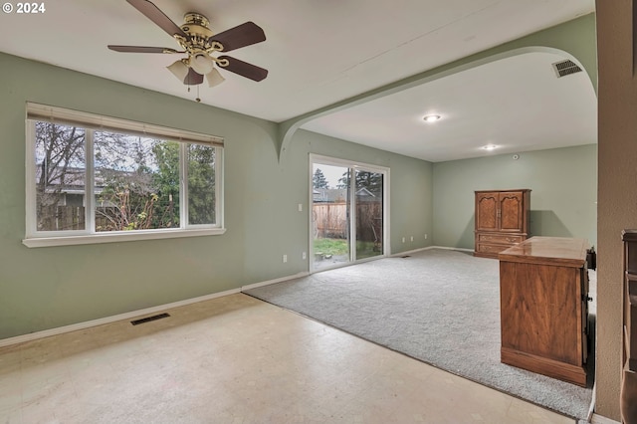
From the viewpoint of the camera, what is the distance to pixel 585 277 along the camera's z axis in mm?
1984

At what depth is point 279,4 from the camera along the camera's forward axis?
1759 mm

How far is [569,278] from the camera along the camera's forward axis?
5.82 feet

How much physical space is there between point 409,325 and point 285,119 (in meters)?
3.12

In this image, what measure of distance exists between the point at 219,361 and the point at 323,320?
106cm

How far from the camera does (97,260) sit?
2.73 m

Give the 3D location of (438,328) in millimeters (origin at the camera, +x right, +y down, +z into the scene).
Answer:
(1096, 1069, 2578)

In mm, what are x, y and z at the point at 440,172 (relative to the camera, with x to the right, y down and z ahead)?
(3335, -1075, 7715)

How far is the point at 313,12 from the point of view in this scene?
182 cm

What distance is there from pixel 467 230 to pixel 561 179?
7.09ft

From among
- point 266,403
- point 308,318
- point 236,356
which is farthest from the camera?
point 308,318

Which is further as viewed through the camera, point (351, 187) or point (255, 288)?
point (351, 187)

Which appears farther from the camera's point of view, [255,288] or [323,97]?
[255,288]

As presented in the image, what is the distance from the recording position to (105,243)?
109 inches

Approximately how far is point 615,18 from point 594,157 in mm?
5820

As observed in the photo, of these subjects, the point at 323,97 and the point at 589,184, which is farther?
the point at 589,184

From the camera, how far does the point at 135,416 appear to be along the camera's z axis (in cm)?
153

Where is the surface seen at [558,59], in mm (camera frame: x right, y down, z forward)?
(2094, -1331, 2457)

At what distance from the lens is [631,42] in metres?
1.33

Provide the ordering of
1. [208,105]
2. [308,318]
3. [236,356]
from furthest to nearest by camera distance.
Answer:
[208,105] → [308,318] → [236,356]

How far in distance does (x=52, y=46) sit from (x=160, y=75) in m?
0.75

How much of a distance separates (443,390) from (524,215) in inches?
219

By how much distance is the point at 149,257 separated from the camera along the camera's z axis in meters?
3.04
